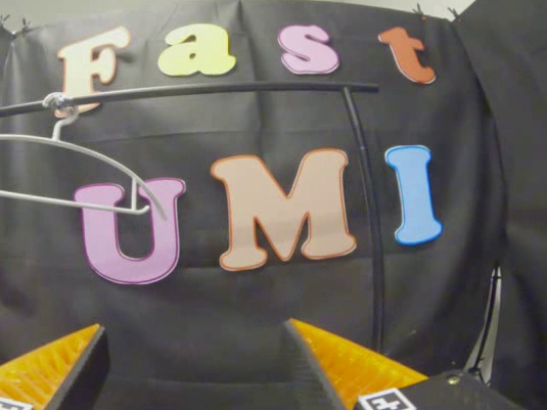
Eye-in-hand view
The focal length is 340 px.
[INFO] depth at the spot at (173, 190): 785mm.
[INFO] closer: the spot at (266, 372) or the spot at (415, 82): The spot at (266, 372).
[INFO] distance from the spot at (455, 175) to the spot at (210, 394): 992mm.
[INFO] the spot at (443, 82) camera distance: 1012mm.
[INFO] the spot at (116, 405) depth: 646mm.
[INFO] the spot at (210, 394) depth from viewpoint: 698mm.
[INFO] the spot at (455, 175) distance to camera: 930mm.
